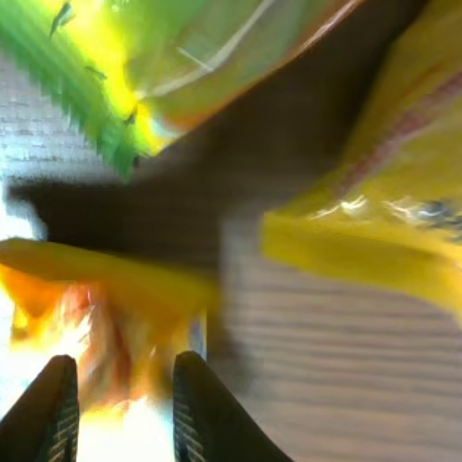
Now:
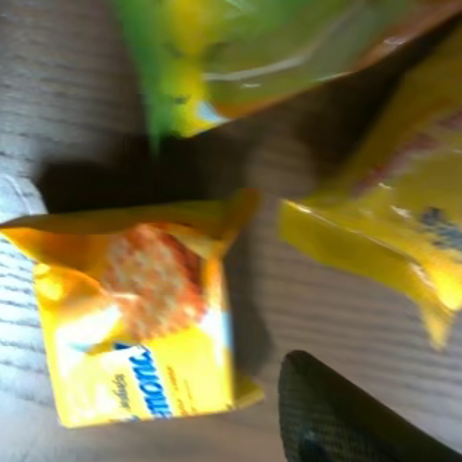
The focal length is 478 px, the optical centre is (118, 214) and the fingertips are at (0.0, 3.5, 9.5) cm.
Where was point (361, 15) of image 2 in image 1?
out of view
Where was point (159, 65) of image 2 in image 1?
[91, 90]
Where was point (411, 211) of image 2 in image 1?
[410, 208]
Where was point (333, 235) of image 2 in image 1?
[330, 242]
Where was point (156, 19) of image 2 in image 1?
[63, 48]
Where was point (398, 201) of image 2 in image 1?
[392, 198]
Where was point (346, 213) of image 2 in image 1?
[336, 218]
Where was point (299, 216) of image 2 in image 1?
[284, 227]
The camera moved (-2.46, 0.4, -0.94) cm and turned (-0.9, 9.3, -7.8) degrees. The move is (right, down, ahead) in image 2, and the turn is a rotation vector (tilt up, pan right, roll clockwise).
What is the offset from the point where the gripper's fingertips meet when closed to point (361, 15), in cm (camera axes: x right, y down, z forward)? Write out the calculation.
Match in image 1: out of view, so can't triangulate
Depth ≈ 8.6 cm
Right of the camera = (x - centre x) * depth / focal length = (361 - 118) * 8.6 / 478 = 4.4 cm
Down from the camera = (y - centre y) * depth / focal length = (15 - 214) * 8.6 / 478 = -3.6 cm
Offset = (right, down, depth) - fingertips = (4.4, -3.6, 8.6) - (0.0, 3.5, 9.5) = (4.4, -7.1, -0.9) cm
Would closing now pinch that exact spot? no
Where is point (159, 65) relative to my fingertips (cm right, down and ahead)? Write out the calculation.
Match in image 1: (91, 90)
Lens distortion: small
Without the rotation = (91, 90) rotated by (0.9, -9.3, 7.8) degrees = (30, 71)
Disparity in x = 30 - 159 = -129 px
Pixels from centre = 30 - 118 = -88 px
Depth = (focal length * move right - pixels from centre * move ahead) / disparity = (478 * (-2.46) - (-88) * (-0.94)) / (-129) = (-1175.88 - 82.72) / (-129) = -1258.6 / (-129) = 9.8 cm
Right of the camera = (x - centre x) * depth / focal length = (159 - 118) * 9.8 / 478 = 0.8 cm
Down from the camera = (y - centre y) * depth / focal length = (65 - 214) * 9.8 / 478 = -3.1 cm
Offset = (right, down, depth) - fingertips = (0.8, -3.1, 9.8) - (0.0, 3.5, 9.5) = (0.8, -6.6, 0.3) cm
Would closing now pinch that exact spot? no
